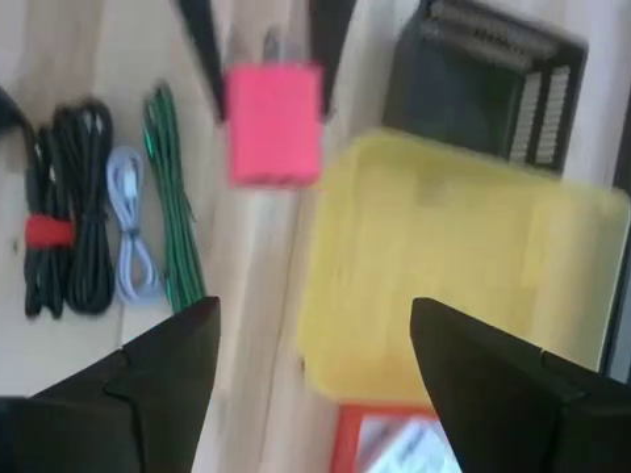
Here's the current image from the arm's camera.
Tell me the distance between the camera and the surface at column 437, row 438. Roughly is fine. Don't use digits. thirty-six centimetres
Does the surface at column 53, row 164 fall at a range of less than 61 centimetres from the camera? yes
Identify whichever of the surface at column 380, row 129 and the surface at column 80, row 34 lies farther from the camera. the surface at column 380, row 129
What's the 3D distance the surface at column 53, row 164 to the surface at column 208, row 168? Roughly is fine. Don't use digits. eleven centimetres
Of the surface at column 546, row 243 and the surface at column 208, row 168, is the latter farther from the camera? no
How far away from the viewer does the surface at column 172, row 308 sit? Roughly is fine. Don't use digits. thirty centimetres
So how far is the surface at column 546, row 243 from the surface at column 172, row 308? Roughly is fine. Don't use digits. thirty-five centimetres
